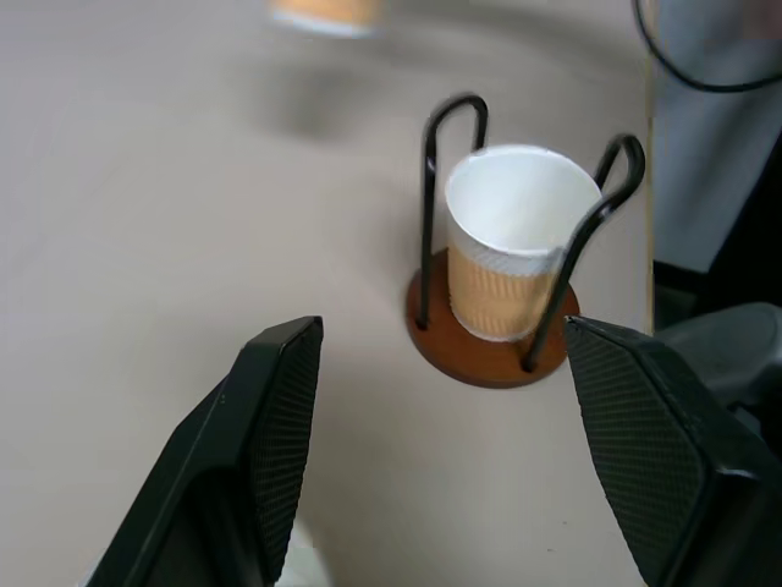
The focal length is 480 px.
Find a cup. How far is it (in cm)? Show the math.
Position in the image: (517, 198)
Opposite edges: (459, 321), (544, 149)
Apparent size = sqrt((544 - 459)**2 + (321 - 149)**2) = 192 px
True size ~ 10.4 cm
Distance from the camera = focal length * true size / apparent size = 480 * 10.4 / 192 = 26.0 cm
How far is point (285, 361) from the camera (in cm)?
7.6
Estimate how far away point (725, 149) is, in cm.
87.0
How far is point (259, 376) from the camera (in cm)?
7.2
